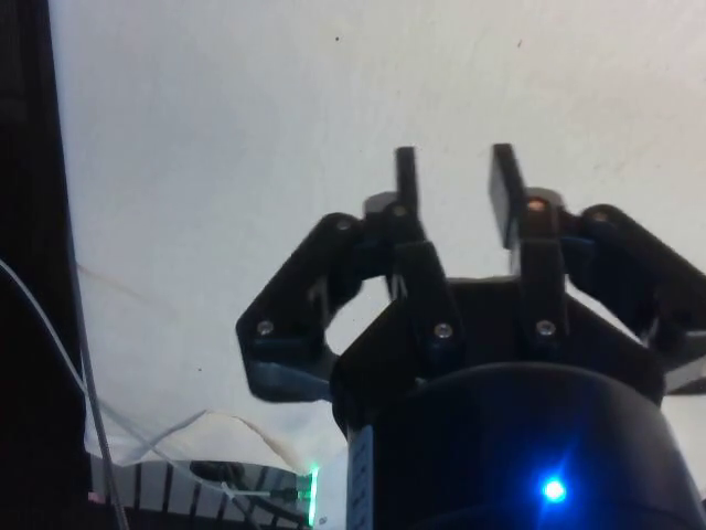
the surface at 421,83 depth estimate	44.8 cm
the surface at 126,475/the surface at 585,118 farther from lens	The surface at 126,475
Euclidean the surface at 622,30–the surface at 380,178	18.8 cm
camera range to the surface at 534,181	50.3 cm
